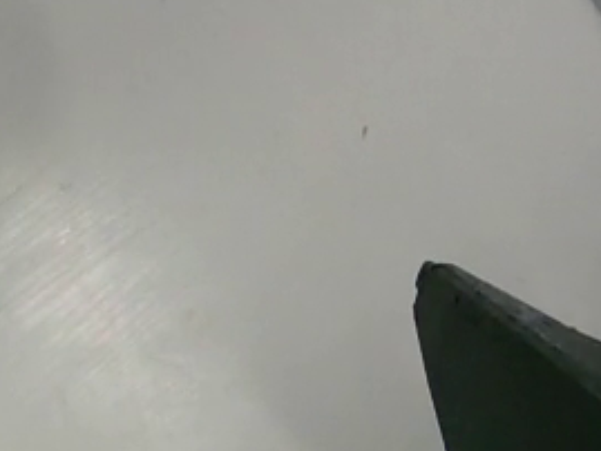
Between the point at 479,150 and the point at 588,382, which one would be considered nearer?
the point at 588,382

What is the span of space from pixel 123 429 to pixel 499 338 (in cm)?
36.3

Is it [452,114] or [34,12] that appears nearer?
[34,12]

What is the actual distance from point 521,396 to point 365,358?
392 mm

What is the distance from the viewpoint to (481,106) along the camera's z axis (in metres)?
0.502

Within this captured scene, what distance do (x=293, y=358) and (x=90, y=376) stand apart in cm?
11.1

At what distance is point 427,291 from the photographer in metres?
0.151

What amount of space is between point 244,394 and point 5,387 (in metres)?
0.127

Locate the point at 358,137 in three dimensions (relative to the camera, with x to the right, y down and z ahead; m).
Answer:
(0.030, -0.047, 0.476)

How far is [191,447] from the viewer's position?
0.467 metres

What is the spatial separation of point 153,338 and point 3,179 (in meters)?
0.112

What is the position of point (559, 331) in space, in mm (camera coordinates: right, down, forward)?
(32, 13, 115)

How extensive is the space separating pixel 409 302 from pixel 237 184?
0.123 meters

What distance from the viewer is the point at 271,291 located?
47.1 cm

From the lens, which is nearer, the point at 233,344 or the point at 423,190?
the point at 233,344

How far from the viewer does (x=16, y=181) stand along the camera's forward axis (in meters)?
0.407

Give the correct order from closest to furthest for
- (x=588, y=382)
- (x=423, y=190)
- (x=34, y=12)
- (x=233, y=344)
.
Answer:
(x=588, y=382) → (x=34, y=12) → (x=233, y=344) → (x=423, y=190)

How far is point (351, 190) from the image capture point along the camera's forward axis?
48.0cm

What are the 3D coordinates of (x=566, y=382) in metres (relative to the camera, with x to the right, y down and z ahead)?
(0.028, 0.017, 0.100)

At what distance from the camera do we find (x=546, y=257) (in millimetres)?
537

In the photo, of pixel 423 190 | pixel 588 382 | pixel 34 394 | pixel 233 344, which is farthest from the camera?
pixel 423 190

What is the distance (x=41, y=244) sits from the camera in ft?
1.368

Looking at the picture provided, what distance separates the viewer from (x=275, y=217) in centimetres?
46.4
